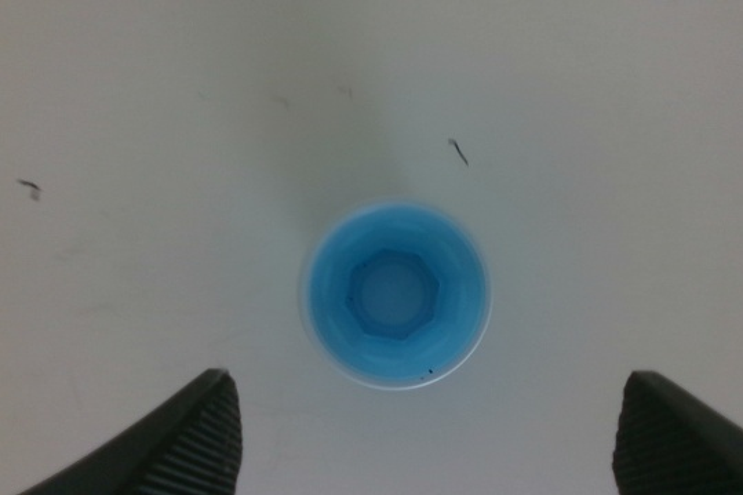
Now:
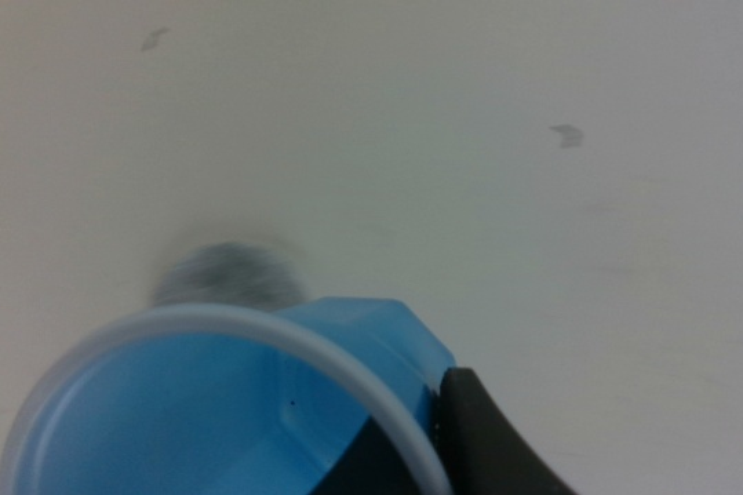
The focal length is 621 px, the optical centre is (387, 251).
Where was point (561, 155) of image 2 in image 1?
[29, 227]
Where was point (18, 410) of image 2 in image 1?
out of view
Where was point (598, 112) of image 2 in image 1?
[54, 177]
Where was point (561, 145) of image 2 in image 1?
[26, 218]
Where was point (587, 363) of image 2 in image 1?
[100, 417]
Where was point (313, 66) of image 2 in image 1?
out of view
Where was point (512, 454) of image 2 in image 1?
on the gripper
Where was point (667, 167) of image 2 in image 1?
[128, 212]
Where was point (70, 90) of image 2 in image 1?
out of view
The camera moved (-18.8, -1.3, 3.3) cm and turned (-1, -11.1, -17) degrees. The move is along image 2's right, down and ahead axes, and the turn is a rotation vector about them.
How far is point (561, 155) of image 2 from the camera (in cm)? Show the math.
Match in image 1: (29, 227)
Lens distortion: small
Without the rotation = (29, 227) rotated by (1, 11.1, 17) degrees = (194, 140)
Parallax in x = 194 - 561 = -367 px
Pixels from centre = 194 - 387 = -193 px
Depth = (focal length * move right - pixels from centre * move ahead) / parallax = (621 * (-18.8) - (-193) * 3.3) / (-367) = (-11674.8 - (-636.9)) / (-367) = -11037.9 / (-367) = 30.1 cm
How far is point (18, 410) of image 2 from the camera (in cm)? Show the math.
Match in image 1: out of view, so can't triangulate
Estimated depth: about 33.1 cm
